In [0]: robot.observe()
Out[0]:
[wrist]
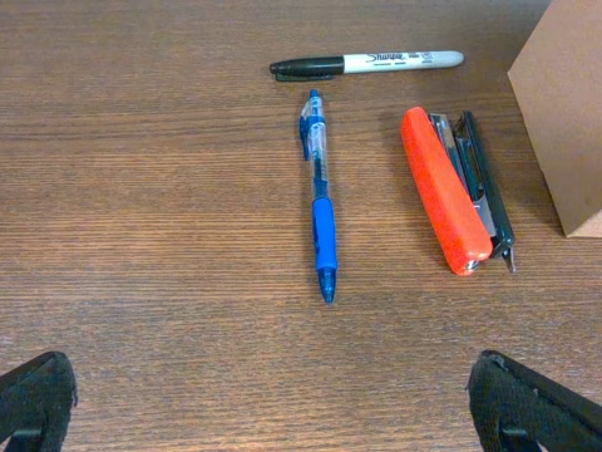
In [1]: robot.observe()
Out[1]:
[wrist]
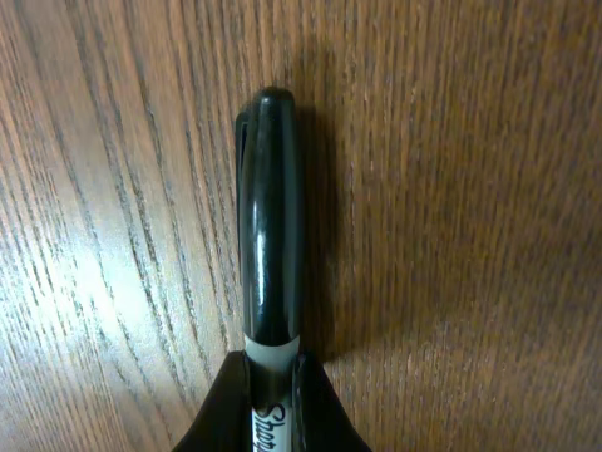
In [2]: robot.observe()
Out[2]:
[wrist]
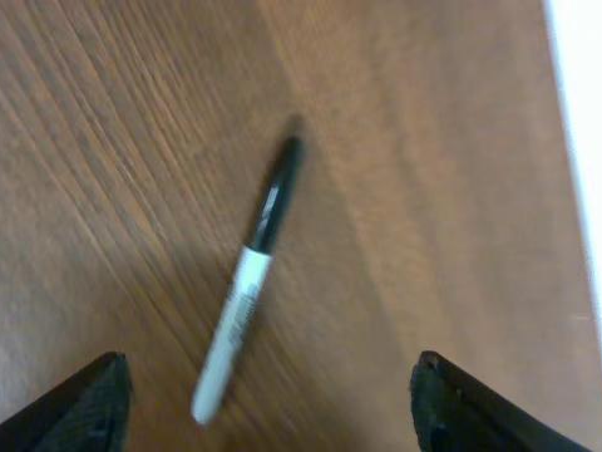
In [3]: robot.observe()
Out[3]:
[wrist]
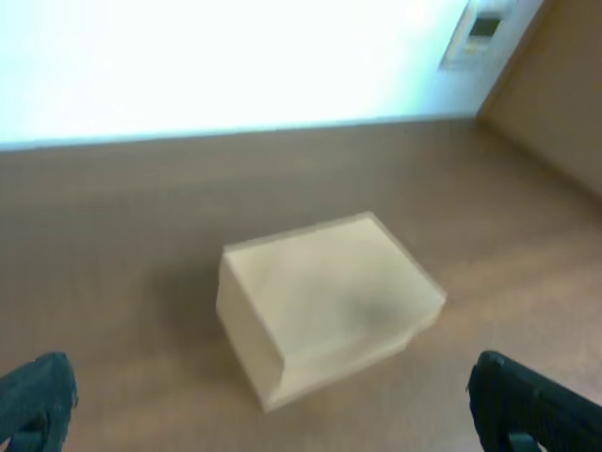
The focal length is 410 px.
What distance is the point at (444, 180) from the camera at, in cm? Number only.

82.0

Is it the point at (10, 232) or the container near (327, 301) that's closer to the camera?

container near (327, 301)

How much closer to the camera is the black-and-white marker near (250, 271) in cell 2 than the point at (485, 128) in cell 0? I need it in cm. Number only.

8.6

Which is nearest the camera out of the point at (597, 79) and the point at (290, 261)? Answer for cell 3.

point at (290, 261)

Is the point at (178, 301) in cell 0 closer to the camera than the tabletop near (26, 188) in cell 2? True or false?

False

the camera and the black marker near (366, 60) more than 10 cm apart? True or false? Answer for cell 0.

True

